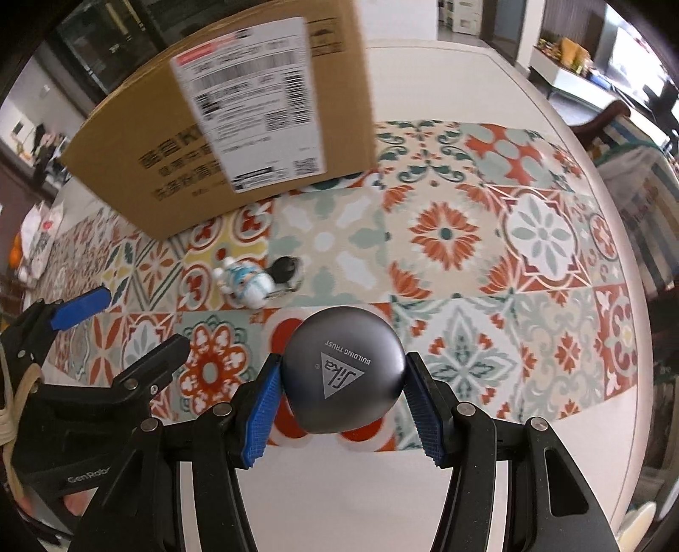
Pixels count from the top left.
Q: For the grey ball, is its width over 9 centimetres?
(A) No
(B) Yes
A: A
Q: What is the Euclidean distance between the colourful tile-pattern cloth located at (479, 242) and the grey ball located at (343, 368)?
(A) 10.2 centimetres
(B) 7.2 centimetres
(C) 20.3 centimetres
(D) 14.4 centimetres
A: D
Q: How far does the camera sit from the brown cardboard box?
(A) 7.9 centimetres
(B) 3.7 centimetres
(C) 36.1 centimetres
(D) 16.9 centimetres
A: D
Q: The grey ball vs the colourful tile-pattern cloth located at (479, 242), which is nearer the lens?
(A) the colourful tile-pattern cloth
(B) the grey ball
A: B
